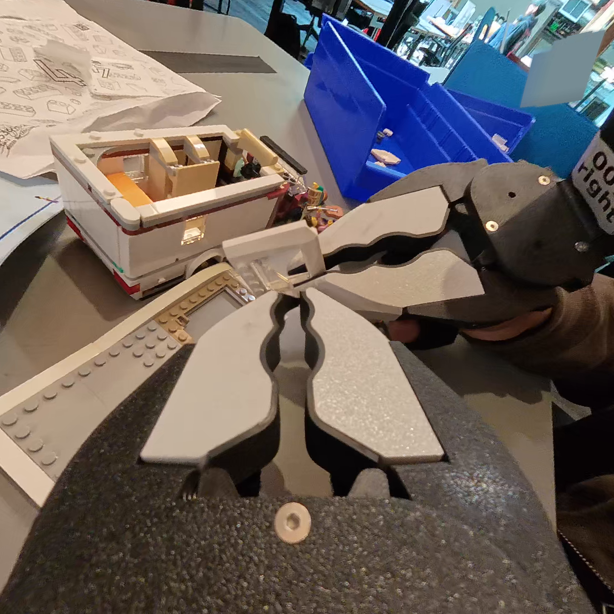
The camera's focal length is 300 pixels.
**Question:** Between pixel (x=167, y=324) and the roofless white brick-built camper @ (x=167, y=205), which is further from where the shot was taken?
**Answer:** My answer is pixel (x=167, y=324).

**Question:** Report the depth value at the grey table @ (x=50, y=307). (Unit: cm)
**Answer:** Its depth is about 16 cm.

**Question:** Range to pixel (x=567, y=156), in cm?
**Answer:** 74 cm from the camera.

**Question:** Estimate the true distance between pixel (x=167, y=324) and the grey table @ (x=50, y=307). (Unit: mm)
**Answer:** roughly 62 mm

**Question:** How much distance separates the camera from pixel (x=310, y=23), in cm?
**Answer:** Maybe 369 cm.

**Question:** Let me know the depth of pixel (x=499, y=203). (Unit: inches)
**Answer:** Somewhere near 6 in.

